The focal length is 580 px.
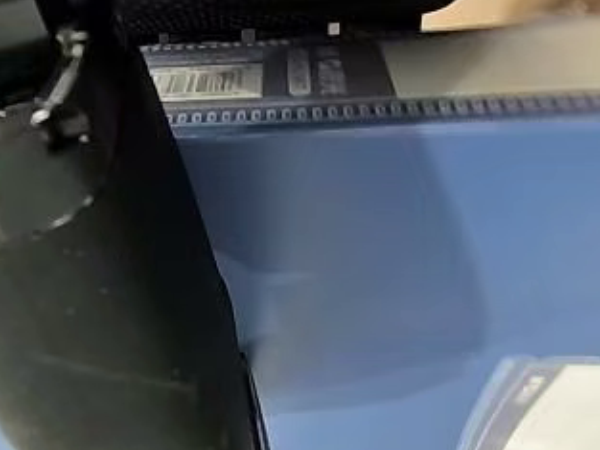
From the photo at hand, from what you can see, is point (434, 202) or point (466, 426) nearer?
point (434, 202)

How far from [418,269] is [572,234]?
0.089ft

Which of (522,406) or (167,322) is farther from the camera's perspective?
(522,406)

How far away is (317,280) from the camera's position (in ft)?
0.363

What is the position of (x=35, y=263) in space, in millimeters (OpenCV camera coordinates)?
(-26, 4, 55)

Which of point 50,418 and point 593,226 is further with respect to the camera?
point 593,226

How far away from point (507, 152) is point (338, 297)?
1.57 inches

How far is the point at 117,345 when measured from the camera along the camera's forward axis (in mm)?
64

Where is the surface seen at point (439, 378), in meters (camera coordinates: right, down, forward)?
(0.030, 0.033, 0.136)

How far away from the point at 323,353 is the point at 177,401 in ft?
0.185

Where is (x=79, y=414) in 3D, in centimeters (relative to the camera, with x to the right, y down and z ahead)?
(-2.7, 2.3, 6.9)

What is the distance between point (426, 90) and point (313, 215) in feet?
0.091

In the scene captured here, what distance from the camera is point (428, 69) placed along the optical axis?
0.334 ft

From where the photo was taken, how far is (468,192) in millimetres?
104

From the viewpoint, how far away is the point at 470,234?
110 millimetres

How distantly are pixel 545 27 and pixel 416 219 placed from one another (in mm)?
44

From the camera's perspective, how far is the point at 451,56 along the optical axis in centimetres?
10.5

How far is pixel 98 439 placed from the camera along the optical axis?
0.072 m

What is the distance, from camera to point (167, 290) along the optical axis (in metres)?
0.063

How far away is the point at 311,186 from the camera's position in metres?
0.097

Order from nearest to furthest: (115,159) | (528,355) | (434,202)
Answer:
(115,159)
(434,202)
(528,355)

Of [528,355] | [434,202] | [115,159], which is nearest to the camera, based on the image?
[115,159]

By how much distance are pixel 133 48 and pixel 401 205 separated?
59 millimetres
